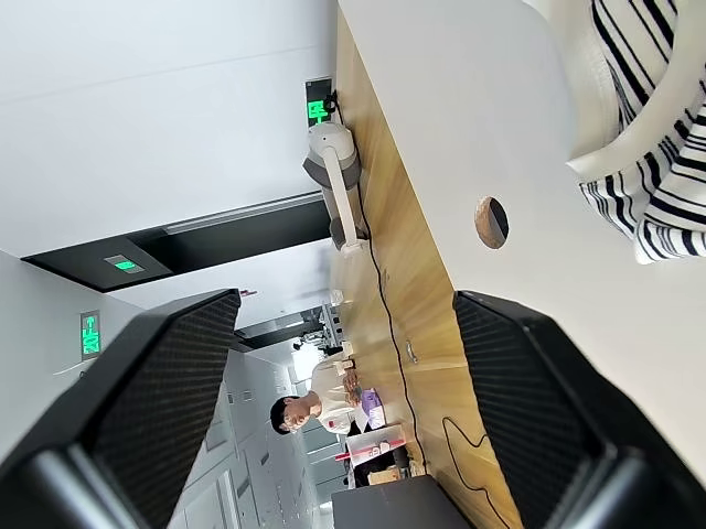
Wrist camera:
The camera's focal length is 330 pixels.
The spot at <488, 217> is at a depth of 0.304 metres.
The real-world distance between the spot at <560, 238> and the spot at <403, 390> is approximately 0.644 metres.
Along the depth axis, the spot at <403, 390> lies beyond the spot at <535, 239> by 0.551 metres.
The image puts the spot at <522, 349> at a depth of 0.067 metres.
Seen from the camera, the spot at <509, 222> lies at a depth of 0.276 metres.
